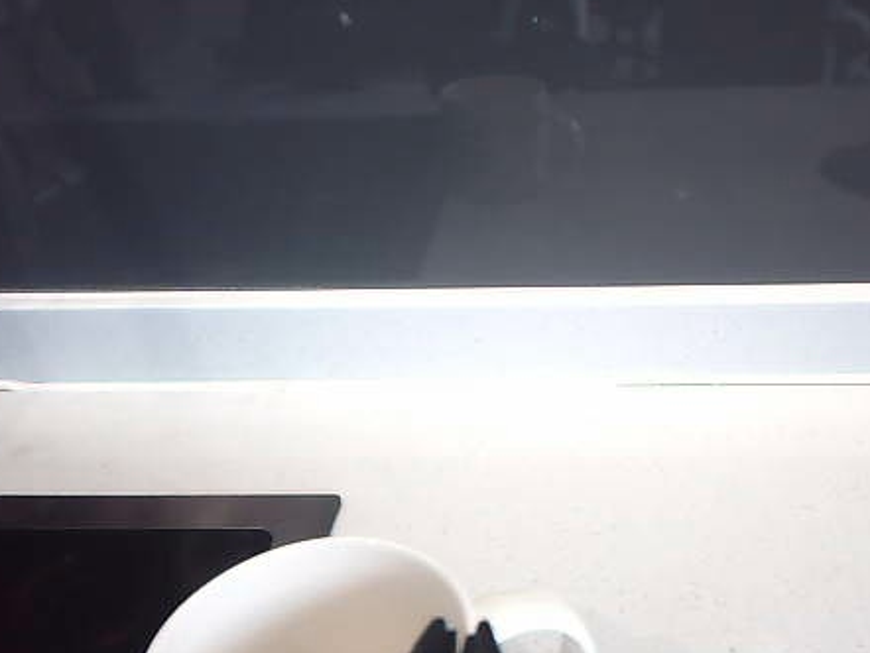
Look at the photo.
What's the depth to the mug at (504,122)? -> The depth is 48.4 cm.
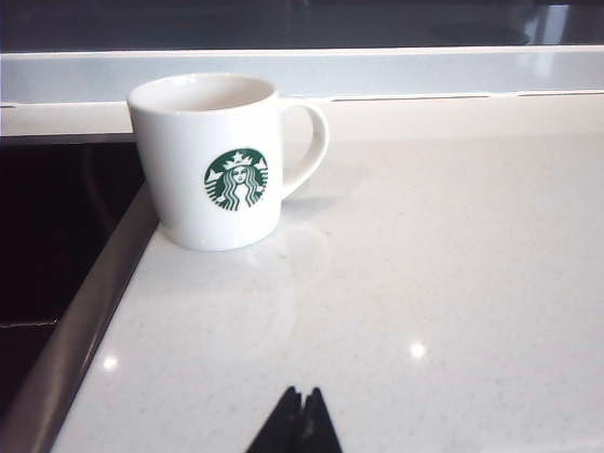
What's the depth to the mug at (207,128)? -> The depth is 26.2 cm.
